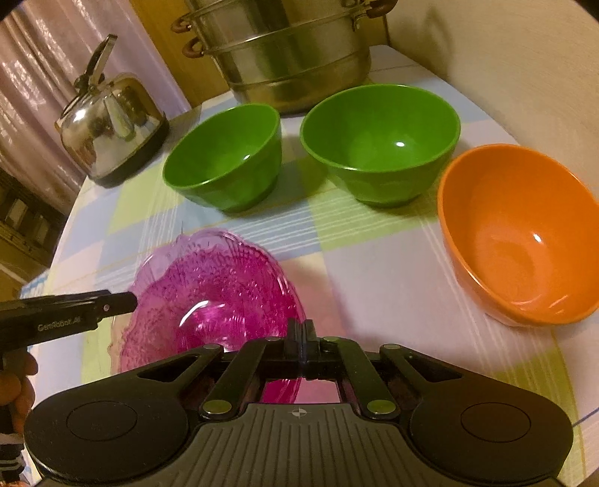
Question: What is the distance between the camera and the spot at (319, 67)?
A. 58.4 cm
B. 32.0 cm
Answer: B.

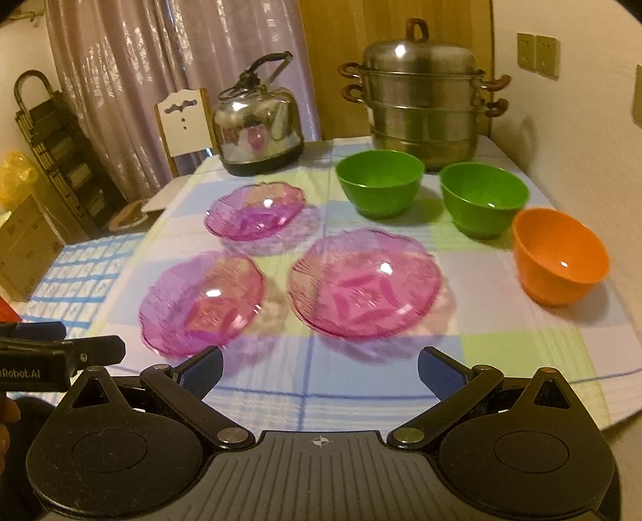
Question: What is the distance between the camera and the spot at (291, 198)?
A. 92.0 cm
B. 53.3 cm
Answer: B.

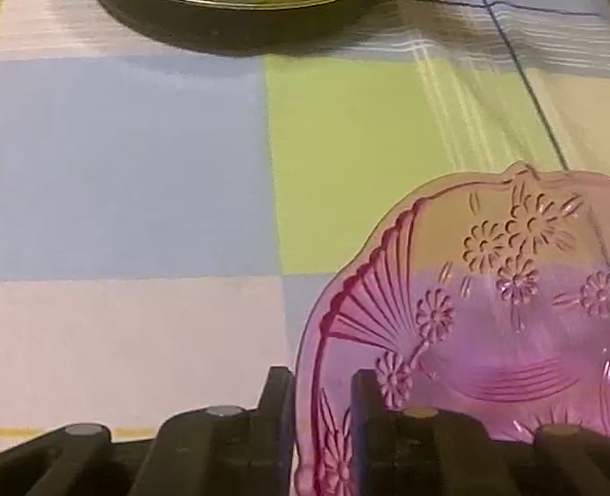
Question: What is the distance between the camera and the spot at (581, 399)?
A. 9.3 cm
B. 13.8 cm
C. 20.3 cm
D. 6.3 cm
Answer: C.

